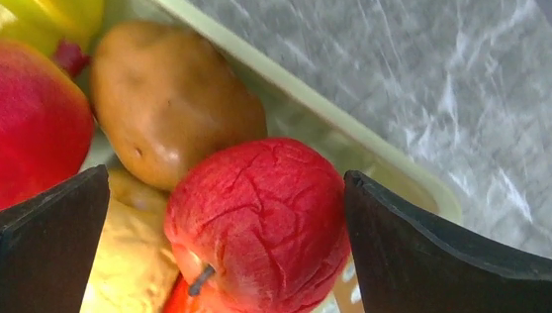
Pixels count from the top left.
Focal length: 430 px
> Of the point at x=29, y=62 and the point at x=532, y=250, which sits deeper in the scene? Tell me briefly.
Looks like the point at x=532, y=250.
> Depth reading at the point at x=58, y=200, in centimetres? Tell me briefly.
Maybe 10.7 centimeters.
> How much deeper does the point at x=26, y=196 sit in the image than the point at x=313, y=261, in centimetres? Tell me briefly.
2.2 centimeters, approximately.
